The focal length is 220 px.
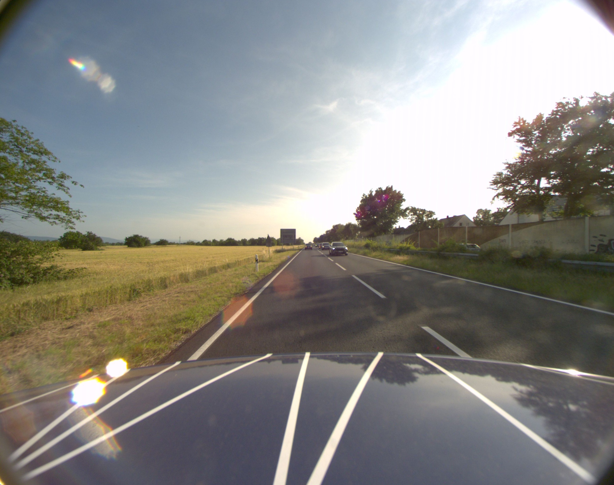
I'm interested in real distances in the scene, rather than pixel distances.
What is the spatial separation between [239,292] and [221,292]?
788 millimetres

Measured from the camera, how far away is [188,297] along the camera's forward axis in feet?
23.2

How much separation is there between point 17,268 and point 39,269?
0.70m

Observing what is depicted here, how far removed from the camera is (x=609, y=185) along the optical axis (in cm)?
2037

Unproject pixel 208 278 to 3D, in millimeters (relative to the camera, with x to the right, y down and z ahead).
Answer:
(-5958, 1994, 12890)

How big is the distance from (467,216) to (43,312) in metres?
80.5

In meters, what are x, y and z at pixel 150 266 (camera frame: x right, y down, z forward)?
(-13.82, 1.89, 18.84)

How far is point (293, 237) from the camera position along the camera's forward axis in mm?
49235

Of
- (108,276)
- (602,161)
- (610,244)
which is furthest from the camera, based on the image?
(602,161)

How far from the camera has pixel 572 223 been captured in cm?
1716

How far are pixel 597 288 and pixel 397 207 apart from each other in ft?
217

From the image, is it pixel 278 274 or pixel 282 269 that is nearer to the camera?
pixel 278 274

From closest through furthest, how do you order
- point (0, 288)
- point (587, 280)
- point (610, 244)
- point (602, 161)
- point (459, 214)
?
1. point (587, 280)
2. point (0, 288)
3. point (610, 244)
4. point (602, 161)
5. point (459, 214)

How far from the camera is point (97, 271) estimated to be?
13.8m

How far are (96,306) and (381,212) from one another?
2657 inches

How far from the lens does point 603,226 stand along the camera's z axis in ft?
50.4

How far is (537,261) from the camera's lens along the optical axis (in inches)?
321

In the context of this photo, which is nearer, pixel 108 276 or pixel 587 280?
pixel 587 280

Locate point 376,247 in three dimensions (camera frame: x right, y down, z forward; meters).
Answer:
(8.46, 0.30, 26.57)

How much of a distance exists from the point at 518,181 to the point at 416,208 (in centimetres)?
2223

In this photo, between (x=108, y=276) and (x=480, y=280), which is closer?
(x=480, y=280)

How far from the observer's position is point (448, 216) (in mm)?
70759

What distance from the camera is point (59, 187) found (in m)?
10.9
